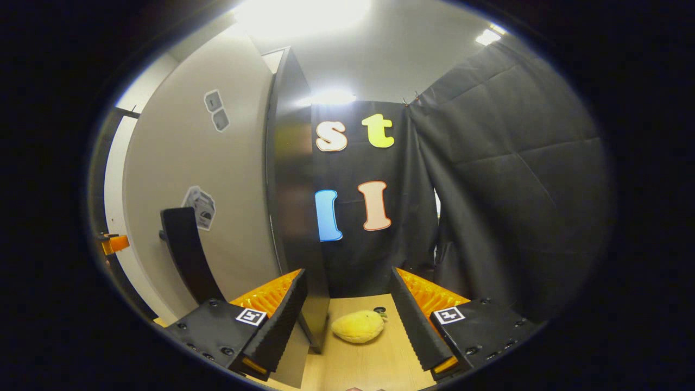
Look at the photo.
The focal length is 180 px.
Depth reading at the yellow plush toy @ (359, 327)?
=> 43.4 cm
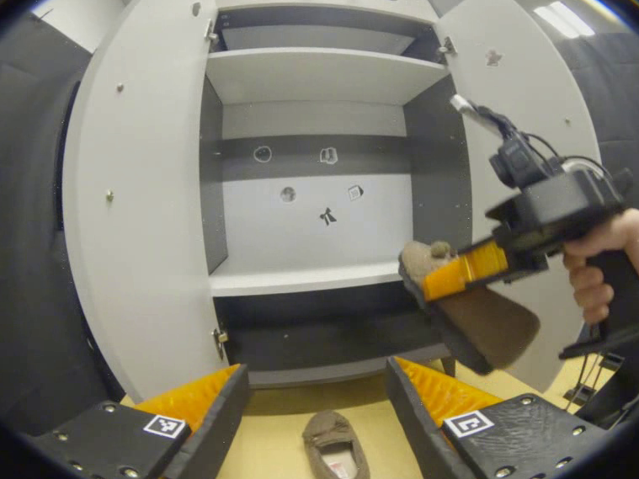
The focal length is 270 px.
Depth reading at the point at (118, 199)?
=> 15.3 cm
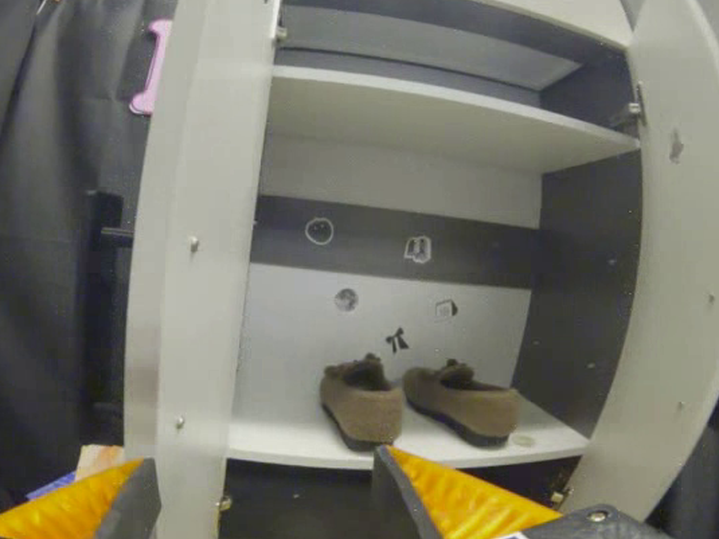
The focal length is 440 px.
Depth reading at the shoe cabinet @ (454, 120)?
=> 50.7 cm
